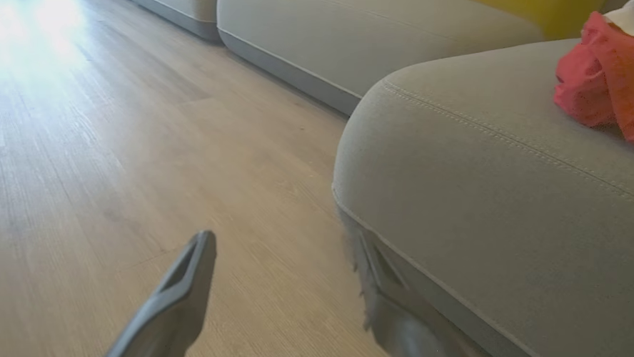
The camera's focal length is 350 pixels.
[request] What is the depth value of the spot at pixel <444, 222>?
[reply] Approximately 48.4 cm.
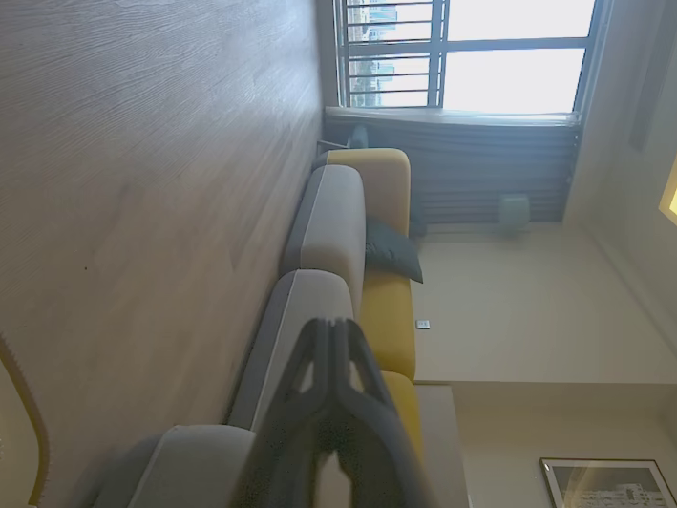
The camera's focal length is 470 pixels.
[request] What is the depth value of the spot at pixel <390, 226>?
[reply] Approximately 323.3 cm.
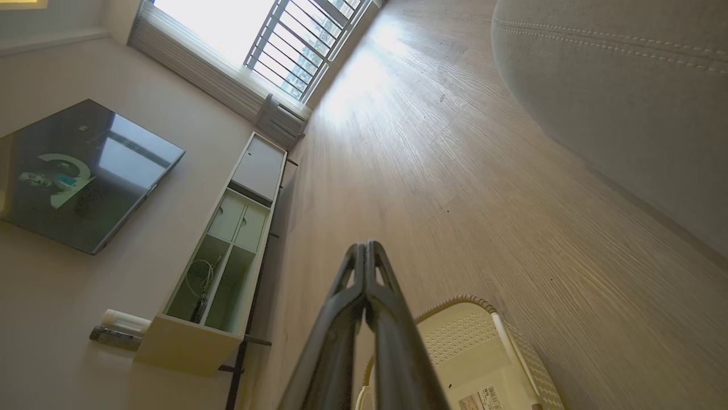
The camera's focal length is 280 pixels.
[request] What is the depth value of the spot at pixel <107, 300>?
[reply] Approximately 133.9 cm.
